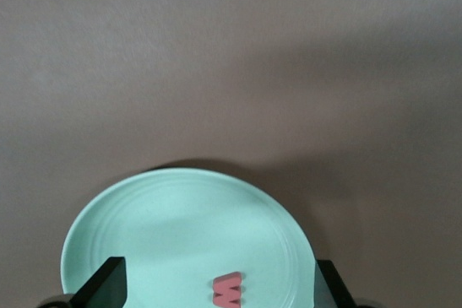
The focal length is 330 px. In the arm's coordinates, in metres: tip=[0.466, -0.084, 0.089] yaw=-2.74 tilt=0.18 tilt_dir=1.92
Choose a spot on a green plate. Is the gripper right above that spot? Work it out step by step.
Green plate: at (146, 225)
Where the gripper would land: (229, 200)
Error right in the image ≈ -0.068 m
Error up in the image ≈ -0.022 m
Image right, in the arm's axes = (cos(yaw), sin(yaw)) = (cos(-2.74), sin(-2.74)) = (-0.920, -0.391)
Image up, in the arm's axes = (-sin(yaw), cos(yaw)) = (0.391, -0.920)
Move = error right · image right + error up · image up = -0.068 · (-0.920, -0.391) + (-0.022) · (0.391, -0.920) = (0.054, 0.047) m
Target = tip + move = (0.466, -0.084) + (0.054, 0.047) = (0.520, -0.037) m
Length of the move = √(0.054² + 0.047²) = 0.072 m
Lined up (within 0.02 m)? 0.072 ≥ 0.02, so no
